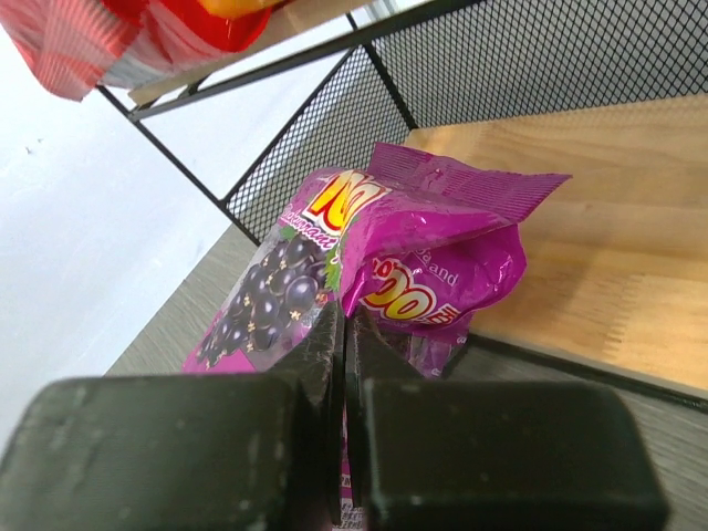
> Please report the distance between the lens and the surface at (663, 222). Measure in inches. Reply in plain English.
Relative to the camera, the surface at (663, 222) sits at a depth of 7.1 inches.
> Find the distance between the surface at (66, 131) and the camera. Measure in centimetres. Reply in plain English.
Looking through the camera, the surface at (66, 131) is about 40.9 centimetres away.
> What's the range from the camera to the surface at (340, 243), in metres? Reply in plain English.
The z-distance from the camera to the surface at (340, 243) is 0.153 metres.
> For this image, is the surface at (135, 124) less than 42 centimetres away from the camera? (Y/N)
Y
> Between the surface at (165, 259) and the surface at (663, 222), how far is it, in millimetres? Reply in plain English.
The distance separating the surface at (663, 222) and the surface at (165, 259) is roughly 460 millimetres.
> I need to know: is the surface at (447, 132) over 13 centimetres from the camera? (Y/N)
Y
